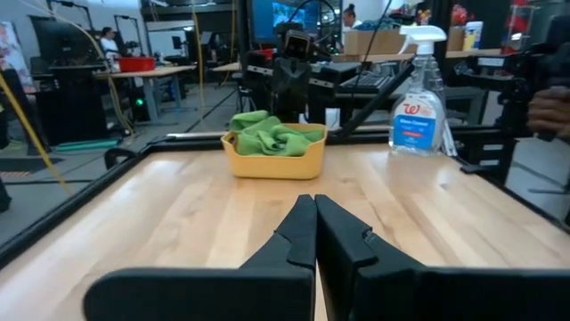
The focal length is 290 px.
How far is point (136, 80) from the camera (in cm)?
464.5
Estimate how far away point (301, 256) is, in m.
0.06
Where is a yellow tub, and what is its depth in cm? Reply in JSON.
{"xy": [280, 168], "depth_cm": 56.2}
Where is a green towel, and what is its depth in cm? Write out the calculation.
Location: (268, 138)
Opposite edges: (236, 133), (323, 133)
Size in the image = 323 - 236 = 87 px
Real size: about 18.6 cm
Distance from the camera = focal length * real size / size in the image = 290 * 18.6 / 87 = 62.0 cm
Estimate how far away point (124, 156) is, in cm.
69.7
